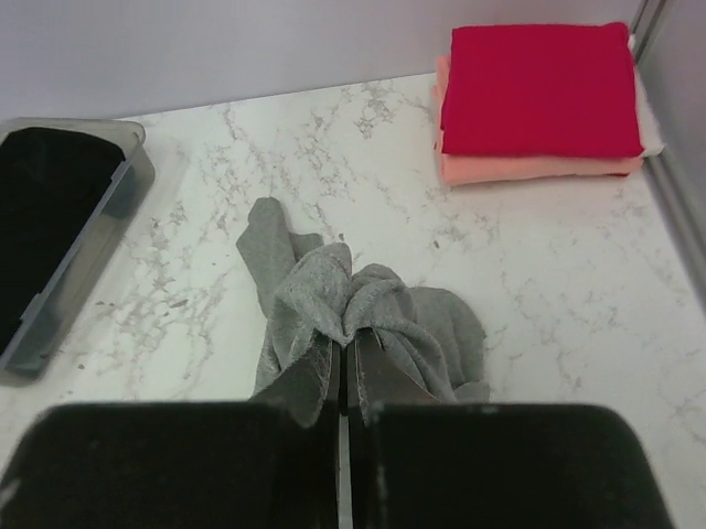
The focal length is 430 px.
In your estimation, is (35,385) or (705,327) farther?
(35,385)

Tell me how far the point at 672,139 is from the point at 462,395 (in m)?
0.491

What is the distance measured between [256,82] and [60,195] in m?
0.364

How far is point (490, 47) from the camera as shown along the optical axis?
1.902 feet

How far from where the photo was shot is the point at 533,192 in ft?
1.895

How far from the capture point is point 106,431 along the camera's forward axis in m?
0.033

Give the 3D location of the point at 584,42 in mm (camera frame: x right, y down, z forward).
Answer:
(309, -296, 565)

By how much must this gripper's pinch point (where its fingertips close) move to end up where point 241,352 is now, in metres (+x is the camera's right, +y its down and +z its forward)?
(-0.135, 0.087, 0.387)

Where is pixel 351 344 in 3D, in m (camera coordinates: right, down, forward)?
(0.000, 0.021, 0.114)

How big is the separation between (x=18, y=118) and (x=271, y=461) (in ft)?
3.418

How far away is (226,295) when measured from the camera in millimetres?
580

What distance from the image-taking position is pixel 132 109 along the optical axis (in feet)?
2.638

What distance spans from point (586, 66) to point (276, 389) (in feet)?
2.064

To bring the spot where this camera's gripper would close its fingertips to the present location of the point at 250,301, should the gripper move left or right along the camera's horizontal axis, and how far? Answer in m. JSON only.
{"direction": "left", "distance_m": 0.130}

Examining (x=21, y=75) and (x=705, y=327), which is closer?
(x=705, y=327)

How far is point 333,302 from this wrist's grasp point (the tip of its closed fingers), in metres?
0.020

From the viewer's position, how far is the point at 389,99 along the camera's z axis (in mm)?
714

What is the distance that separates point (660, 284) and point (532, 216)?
0.162 m

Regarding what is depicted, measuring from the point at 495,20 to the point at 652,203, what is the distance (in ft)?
1.159

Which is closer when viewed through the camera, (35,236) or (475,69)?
(475,69)

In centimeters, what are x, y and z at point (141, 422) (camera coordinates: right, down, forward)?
(-1.6, 1.2, 3.3)

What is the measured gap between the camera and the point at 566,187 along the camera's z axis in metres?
0.573

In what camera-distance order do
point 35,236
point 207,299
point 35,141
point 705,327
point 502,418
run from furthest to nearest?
point 35,141
point 35,236
point 207,299
point 705,327
point 502,418

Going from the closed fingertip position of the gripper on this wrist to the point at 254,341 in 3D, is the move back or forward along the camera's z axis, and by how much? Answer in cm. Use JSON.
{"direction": "forward", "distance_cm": 39.1}

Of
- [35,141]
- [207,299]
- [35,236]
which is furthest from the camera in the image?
[35,141]

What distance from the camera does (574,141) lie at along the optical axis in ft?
1.671

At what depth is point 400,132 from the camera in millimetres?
672
